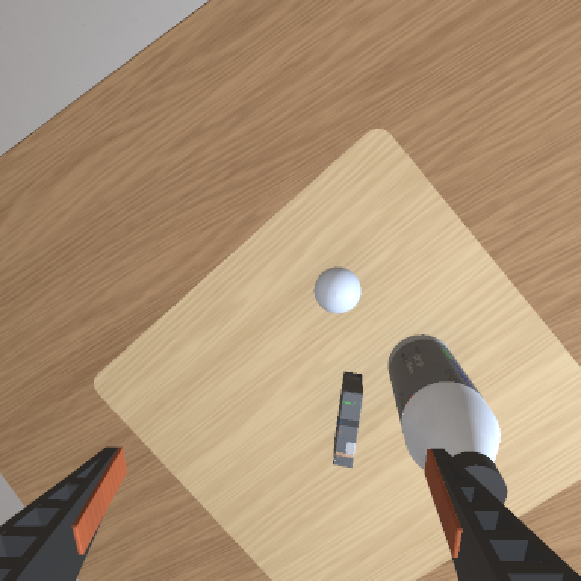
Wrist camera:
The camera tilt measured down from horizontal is 77°.
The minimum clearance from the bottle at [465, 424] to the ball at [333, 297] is 0.06m.
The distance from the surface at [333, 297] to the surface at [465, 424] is 0.14m.
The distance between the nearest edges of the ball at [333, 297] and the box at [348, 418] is 0.06m.
